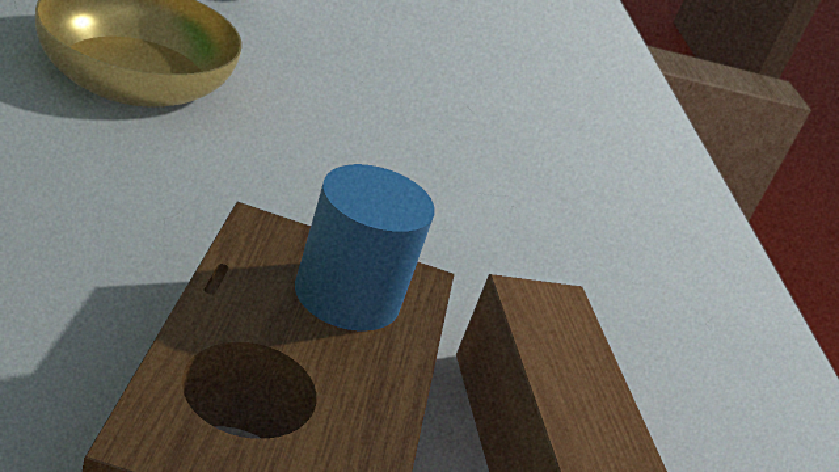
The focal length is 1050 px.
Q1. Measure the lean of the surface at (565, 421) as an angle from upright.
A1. roughly 90 deg

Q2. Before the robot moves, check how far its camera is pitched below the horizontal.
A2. roughly 33 deg

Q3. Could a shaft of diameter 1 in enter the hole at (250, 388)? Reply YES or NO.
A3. YES

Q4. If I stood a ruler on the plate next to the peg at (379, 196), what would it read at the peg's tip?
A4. roughly 2 in

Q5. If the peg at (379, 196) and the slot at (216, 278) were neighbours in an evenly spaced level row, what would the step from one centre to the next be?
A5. roughly 2 in

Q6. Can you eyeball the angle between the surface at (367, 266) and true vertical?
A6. roughly 0 deg

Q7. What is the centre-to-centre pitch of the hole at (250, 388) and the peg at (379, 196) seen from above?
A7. roughly 3 in

